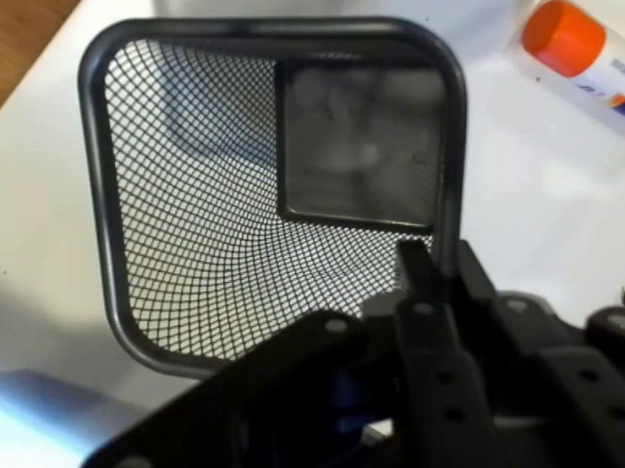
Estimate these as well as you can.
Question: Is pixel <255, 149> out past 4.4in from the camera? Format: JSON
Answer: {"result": true}

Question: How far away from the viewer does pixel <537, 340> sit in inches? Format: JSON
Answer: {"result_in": 4.5}

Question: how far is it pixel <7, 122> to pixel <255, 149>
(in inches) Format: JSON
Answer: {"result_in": 4.6}

